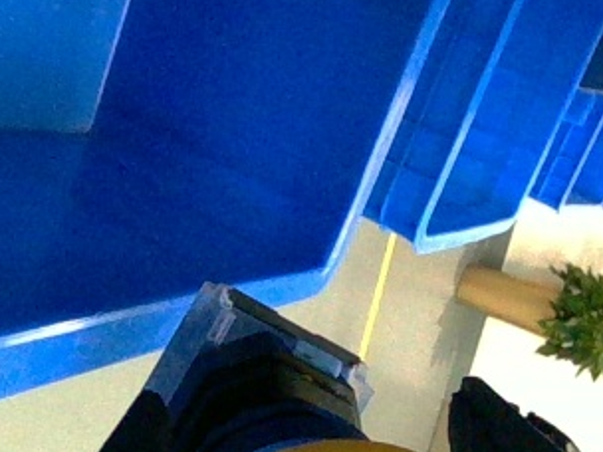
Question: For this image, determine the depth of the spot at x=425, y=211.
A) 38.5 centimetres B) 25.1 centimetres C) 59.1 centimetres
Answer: C) 59.1 centimetres

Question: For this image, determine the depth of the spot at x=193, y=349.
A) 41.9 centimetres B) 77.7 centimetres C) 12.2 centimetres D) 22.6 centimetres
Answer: C) 12.2 centimetres

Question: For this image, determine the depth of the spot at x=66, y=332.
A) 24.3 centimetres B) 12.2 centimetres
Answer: A) 24.3 centimetres

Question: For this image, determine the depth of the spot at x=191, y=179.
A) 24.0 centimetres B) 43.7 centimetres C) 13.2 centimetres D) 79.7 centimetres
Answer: B) 43.7 centimetres

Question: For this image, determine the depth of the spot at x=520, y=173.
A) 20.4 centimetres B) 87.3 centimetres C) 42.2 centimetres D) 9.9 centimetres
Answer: B) 87.3 centimetres

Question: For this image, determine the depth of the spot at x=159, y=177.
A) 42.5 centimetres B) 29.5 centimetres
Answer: A) 42.5 centimetres

